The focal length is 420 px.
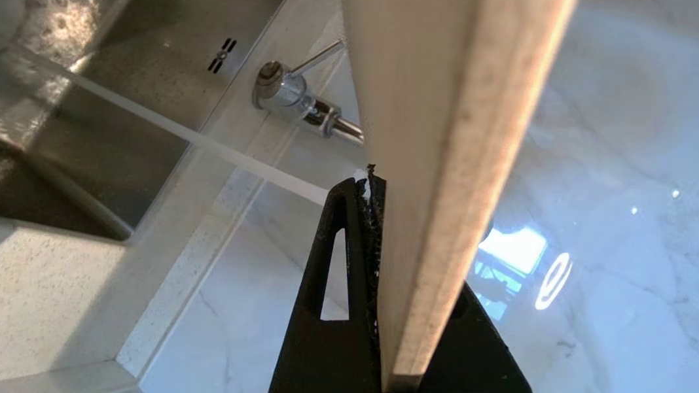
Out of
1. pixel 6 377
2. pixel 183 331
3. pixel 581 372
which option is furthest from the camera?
pixel 183 331

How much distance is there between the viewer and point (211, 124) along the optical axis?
0.510m

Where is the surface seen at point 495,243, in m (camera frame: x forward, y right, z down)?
(0.550, 0.187, 0.062)

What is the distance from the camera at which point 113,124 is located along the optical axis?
515 millimetres

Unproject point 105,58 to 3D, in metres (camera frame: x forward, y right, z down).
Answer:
(0.535, -0.314, -0.177)

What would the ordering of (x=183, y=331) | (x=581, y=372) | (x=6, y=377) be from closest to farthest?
(x=6, y=377) < (x=581, y=372) < (x=183, y=331)

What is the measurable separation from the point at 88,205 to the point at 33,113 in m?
0.144

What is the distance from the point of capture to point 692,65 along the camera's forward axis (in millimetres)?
598

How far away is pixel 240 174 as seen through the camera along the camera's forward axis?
587 millimetres

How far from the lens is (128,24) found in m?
0.543

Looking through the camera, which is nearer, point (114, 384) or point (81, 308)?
point (81, 308)

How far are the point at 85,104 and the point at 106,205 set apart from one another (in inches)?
5.41

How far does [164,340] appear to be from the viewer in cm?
55.0

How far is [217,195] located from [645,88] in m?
0.609

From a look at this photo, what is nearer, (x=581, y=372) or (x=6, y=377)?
(x=6, y=377)

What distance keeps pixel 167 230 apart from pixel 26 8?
0.288 m

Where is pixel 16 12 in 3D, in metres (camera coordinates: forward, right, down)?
(0.446, -0.360, -0.200)

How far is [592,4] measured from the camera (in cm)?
64.5

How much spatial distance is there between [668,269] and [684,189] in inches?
4.27

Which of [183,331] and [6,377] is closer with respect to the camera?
[6,377]

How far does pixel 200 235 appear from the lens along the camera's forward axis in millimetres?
572

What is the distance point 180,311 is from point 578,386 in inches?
19.65

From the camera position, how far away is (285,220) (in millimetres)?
578
